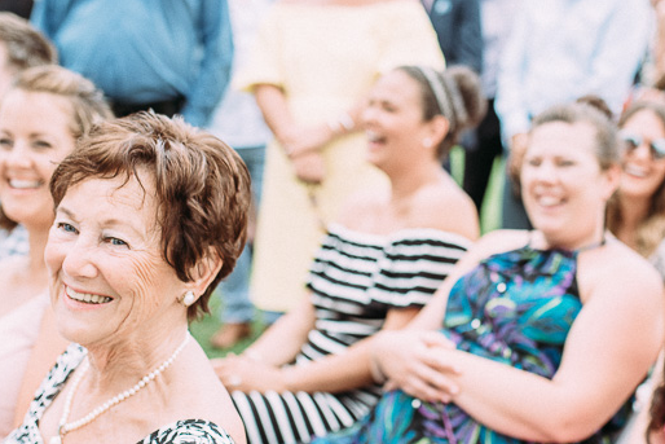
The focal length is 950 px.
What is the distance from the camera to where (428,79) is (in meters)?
3.61

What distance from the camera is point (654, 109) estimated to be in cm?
390

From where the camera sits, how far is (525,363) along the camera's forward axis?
8.48 ft

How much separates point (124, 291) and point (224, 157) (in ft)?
1.04

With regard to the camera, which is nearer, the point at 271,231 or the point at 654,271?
the point at 654,271

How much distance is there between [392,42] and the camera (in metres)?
4.57

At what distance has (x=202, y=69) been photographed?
16.5 ft

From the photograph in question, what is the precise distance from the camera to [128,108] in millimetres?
4815

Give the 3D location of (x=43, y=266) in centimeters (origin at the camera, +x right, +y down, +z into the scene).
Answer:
(-78, 12, 264)

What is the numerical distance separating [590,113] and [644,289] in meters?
0.68

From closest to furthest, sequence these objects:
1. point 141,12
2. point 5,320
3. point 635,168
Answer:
point 5,320 < point 635,168 < point 141,12

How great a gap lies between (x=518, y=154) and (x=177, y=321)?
2935mm

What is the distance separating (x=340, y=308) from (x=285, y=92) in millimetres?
1778

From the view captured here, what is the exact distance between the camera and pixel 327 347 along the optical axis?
3.34 metres

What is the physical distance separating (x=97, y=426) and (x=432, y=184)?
1925 millimetres

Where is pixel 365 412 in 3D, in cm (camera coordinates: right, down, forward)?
(11, 63, 312)

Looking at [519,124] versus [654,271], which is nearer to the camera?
[654,271]

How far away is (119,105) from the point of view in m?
4.80

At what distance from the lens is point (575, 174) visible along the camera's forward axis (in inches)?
110

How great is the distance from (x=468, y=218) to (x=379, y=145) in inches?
17.4

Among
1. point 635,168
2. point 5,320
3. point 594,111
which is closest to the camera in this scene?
point 5,320

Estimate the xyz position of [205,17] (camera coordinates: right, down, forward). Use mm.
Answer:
(-648, -1048, 5018)

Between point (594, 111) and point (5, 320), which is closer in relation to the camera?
point (5, 320)
